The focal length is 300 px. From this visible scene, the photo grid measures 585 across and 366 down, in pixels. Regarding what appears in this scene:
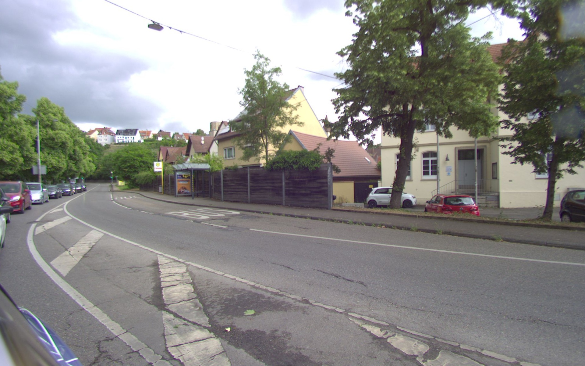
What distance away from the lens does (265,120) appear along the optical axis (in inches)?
690

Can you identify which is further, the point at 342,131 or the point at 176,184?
the point at 176,184

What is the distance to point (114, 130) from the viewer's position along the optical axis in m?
36.2

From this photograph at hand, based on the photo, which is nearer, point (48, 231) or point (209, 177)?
point (48, 231)

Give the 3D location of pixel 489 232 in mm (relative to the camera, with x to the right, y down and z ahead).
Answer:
(5093, 1240, 7690)

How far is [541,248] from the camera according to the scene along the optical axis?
6.39 m

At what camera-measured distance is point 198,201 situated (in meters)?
20.9

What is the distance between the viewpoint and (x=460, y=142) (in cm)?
2290

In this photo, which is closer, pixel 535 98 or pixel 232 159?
pixel 535 98

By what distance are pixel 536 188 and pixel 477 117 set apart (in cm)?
1023

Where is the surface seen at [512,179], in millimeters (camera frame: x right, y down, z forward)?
(14549, -147, 19700)

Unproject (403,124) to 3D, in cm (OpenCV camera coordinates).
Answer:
(552, -265, 1455)

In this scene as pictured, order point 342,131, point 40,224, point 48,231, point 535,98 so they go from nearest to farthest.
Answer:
point 535,98 < point 48,231 < point 40,224 < point 342,131

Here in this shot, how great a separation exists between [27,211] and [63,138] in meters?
41.0

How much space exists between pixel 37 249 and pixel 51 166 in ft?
182

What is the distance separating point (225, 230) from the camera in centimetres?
980

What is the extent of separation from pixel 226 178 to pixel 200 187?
25.1ft

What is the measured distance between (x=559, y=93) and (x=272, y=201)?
1215 centimetres

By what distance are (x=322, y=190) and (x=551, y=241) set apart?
8400 mm

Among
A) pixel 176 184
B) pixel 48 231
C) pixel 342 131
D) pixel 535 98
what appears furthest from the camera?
pixel 176 184

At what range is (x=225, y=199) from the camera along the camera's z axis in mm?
19965

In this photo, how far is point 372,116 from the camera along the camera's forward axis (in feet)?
50.7

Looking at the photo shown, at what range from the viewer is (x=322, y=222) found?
10.6m
